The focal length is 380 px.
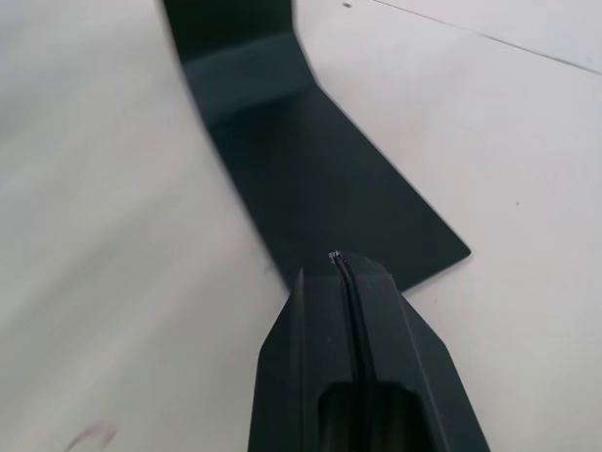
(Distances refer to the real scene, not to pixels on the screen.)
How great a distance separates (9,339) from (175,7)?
116 mm

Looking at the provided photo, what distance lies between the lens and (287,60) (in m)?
0.158

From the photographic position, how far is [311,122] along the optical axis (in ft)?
0.493

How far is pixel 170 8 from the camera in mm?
128

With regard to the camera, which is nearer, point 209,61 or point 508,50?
point 209,61

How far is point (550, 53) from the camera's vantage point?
0.582 feet

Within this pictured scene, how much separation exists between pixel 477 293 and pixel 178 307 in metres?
0.087

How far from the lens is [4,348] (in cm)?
10.7

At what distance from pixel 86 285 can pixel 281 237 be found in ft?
0.202

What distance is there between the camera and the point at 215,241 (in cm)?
12.5

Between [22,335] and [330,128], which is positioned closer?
[22,335]

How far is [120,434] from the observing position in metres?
0.093

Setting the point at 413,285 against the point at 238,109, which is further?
the point at 238,109

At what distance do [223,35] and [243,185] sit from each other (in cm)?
5.9

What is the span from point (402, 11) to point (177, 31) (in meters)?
0.126

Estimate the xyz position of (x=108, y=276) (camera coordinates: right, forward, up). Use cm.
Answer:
(-6.0, 11.9, -1.6)

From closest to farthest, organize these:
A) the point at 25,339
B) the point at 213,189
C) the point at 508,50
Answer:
the point at 25,339 < the point at 213,189 < the point at 508,50

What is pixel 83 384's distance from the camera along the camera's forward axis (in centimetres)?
10.0

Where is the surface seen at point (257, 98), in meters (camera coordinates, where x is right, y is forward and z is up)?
(-0.017, 0.155, 0.051)

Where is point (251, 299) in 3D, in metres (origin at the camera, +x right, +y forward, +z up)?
(-0.015, 0.113, -0.022)

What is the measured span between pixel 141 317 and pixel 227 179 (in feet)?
0.178

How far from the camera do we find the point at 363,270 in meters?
0.081

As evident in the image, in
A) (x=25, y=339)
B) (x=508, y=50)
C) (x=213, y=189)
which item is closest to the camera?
(x=25, y=339)
